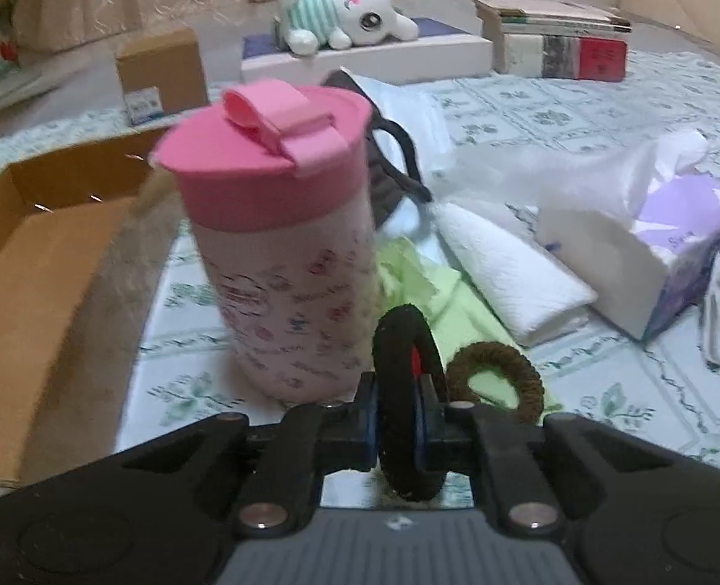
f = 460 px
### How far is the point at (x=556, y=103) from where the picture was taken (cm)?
52.6 cm

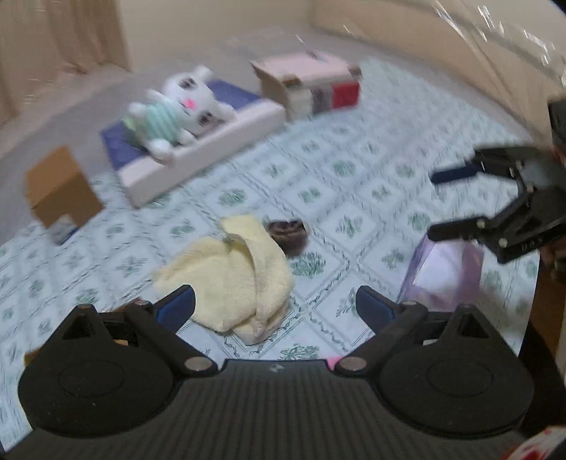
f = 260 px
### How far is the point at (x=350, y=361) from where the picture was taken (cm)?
6.0 cm

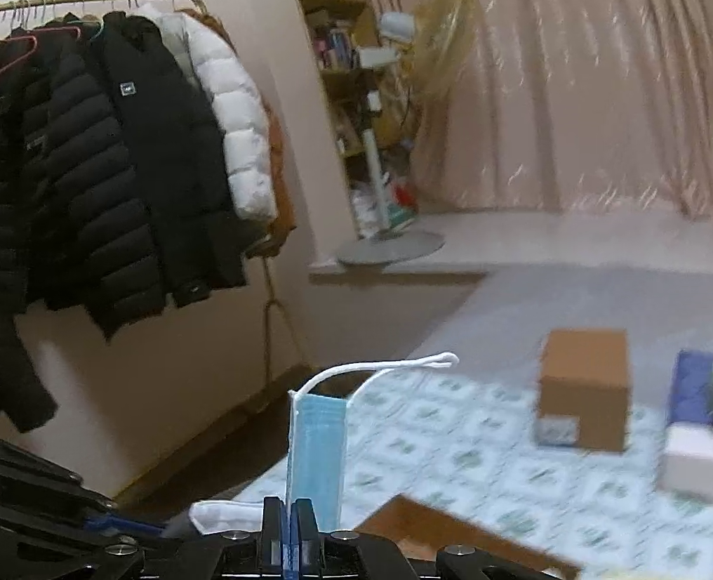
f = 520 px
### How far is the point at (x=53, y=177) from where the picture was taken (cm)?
91.0 cm

